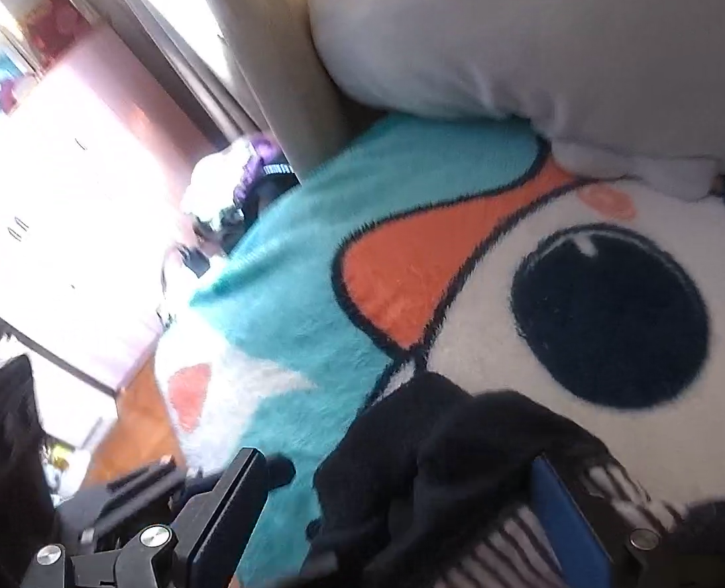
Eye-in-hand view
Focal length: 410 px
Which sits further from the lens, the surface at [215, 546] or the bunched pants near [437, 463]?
the bunched pants near [437, 463]
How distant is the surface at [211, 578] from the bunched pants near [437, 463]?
72 mm
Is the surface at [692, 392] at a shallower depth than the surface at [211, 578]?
no
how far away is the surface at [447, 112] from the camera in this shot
279 mm
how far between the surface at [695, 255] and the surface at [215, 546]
223 mm
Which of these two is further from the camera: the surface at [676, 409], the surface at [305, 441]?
the surface at [305, 441]
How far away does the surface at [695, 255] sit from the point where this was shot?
149 mm
